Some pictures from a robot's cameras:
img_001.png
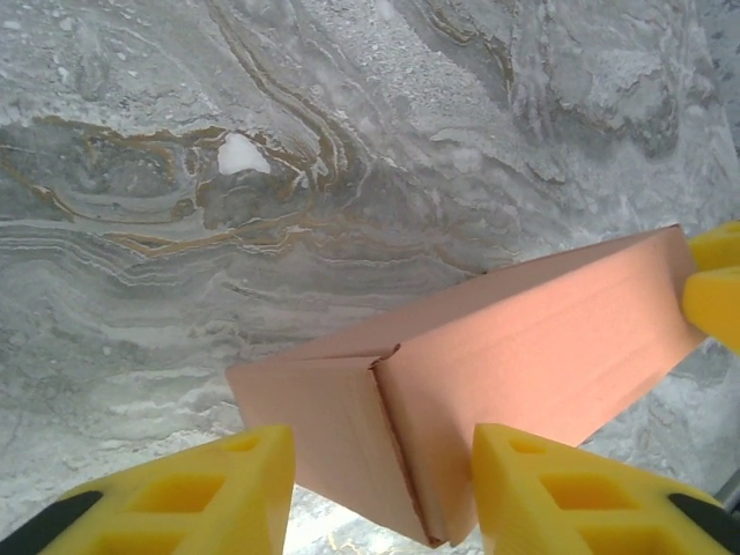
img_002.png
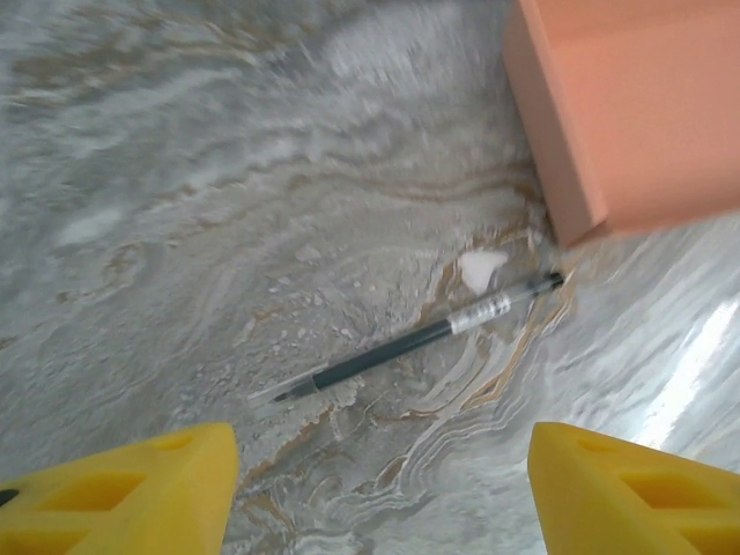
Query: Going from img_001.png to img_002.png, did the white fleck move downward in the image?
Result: Yes.
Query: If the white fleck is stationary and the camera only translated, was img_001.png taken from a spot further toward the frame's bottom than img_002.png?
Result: Yes.
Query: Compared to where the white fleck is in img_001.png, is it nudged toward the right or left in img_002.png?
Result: Right.
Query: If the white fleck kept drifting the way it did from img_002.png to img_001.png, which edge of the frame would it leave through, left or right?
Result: Left.
